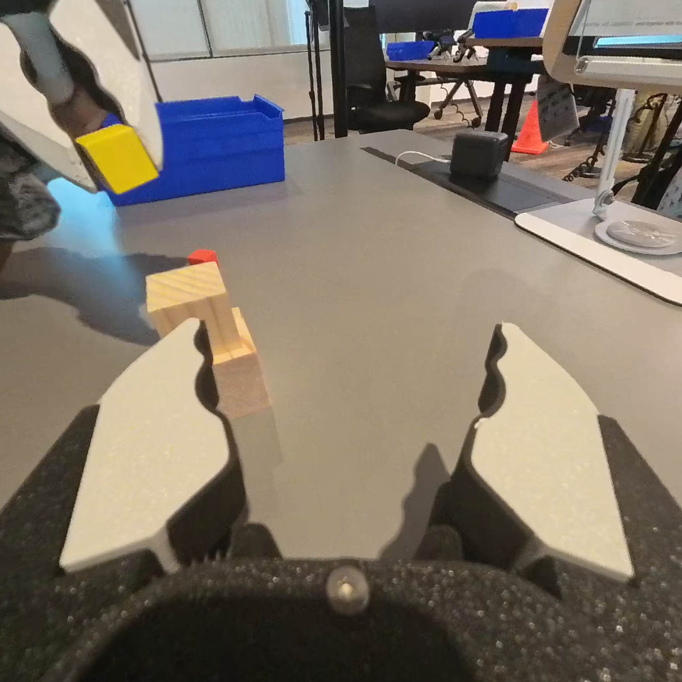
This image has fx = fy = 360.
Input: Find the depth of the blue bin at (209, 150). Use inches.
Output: 21.2
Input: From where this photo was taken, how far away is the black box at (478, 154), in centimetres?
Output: 55.6
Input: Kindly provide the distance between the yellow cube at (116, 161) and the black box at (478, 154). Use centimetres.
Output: 53.4
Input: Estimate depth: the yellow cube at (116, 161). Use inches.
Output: 7.3
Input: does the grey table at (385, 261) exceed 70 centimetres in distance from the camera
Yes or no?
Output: no
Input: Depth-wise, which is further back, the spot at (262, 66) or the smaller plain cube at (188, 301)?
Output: spot at (262, 66)
